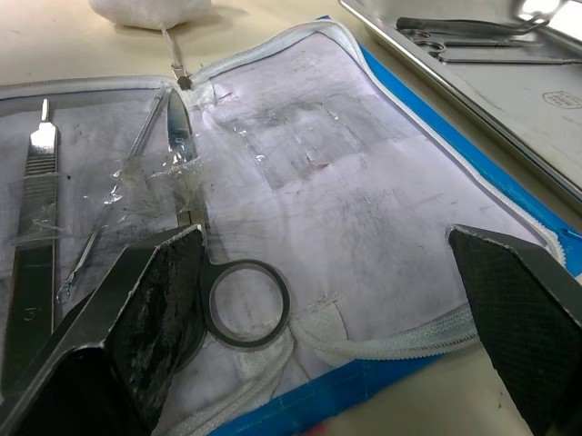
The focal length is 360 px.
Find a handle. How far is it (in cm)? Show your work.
Position in the image: (213, 274)
Endpoints: (201, 297), (288, 311)
Apparent size = sqrt((288 - 201)**2 + (311 - 297)**2) = 88 px
Actual size ~ 2.3 cm
Distance = focal length * actual size / apparent size = 360 * 2.3 / 88 = 9.4 cm
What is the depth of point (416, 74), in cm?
18.3
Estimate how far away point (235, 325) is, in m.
0.089
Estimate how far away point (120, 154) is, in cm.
12.4
